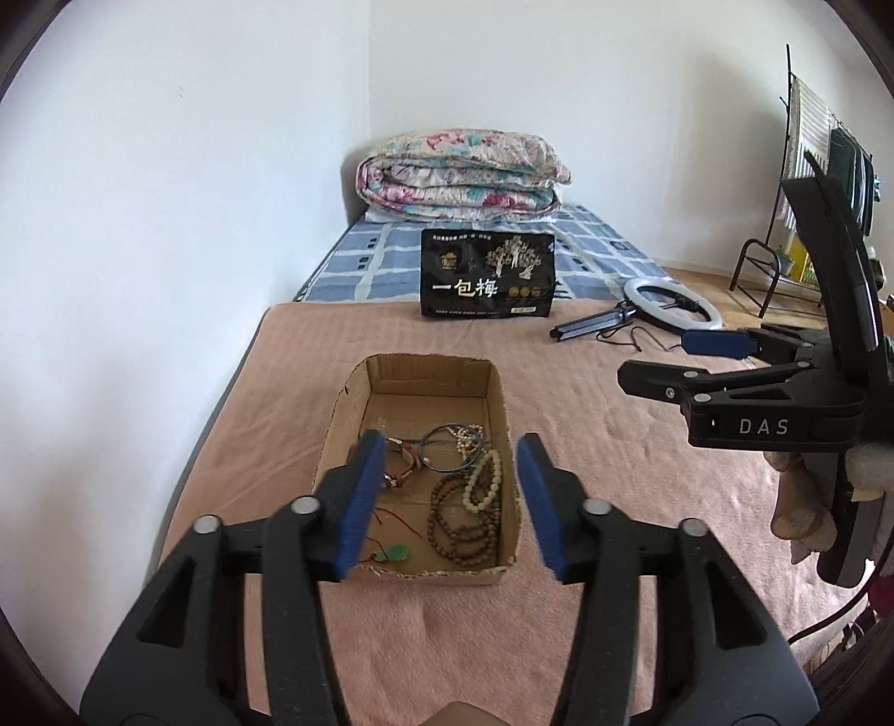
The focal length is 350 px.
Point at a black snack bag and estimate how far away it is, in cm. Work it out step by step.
Pixel: (486, 274)
Edge pixels: (488, 230), (488, 318)
Size in pixels = 318 − 230 = 88 px
Actual size ≈ 15.0 cm
Depth = focal length × actual size ÷ size in pixels = 350 × 15.0 ÷ 88 = 59.7 cm
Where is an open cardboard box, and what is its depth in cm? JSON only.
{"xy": [498, 402], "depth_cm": 38.0}
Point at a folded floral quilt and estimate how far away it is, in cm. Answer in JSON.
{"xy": [464, 173], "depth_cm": 105.4}
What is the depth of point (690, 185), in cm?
143.7
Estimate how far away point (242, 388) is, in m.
0.45
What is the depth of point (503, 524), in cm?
28.3
